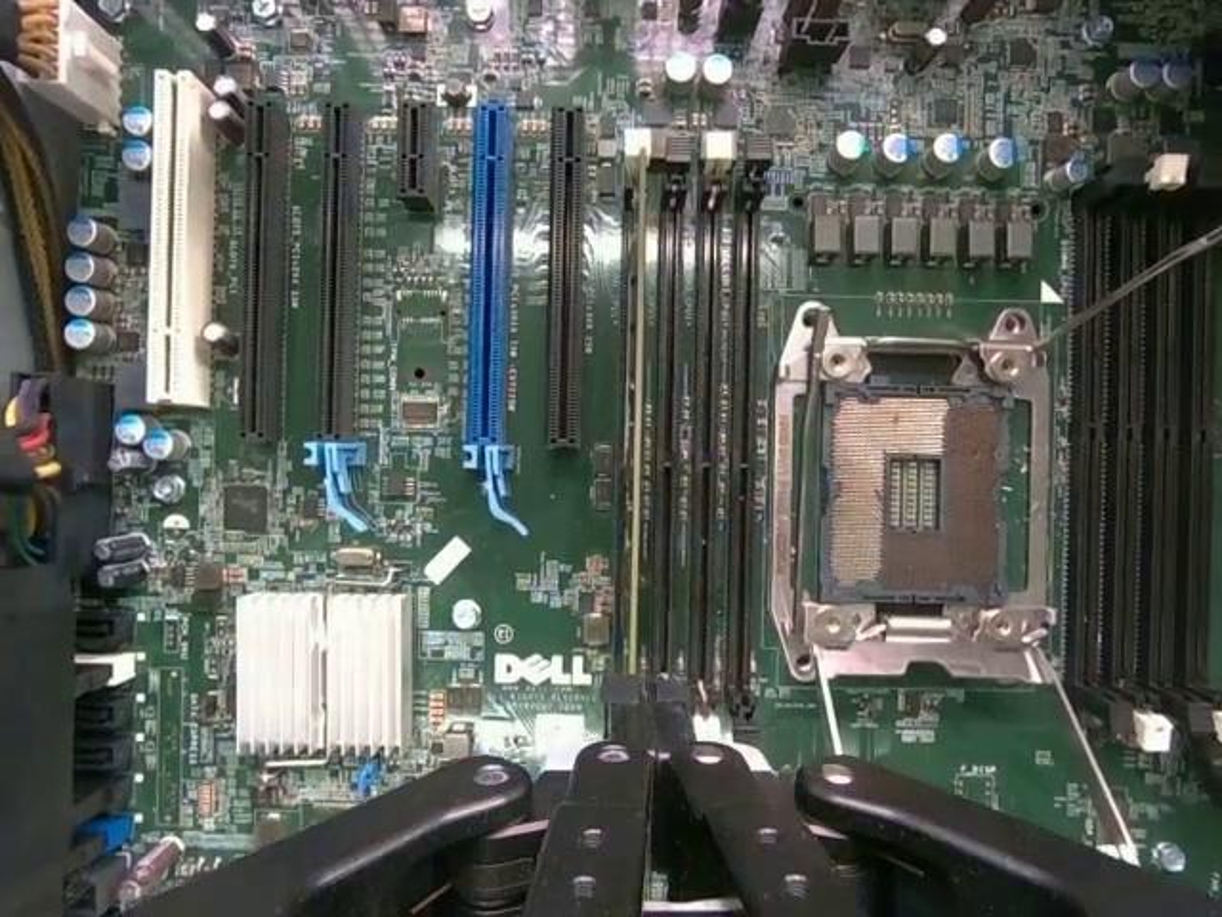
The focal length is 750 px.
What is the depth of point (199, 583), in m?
0.205
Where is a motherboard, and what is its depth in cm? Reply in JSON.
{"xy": [558, 348], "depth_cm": 20.4}
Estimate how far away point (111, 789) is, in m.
0.201
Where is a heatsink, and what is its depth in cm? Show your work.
Position in the image: (325, 660)
Opposite edges: (237, 673), (409, 673)
Apparent span = 409 − 237 = 172 px
True span ≈ 4.5 cm
Distance = focal length × true span ÷ apparent span = 750 × 4.5 ÷ 172 = 19.6 cm
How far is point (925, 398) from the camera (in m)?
0.205
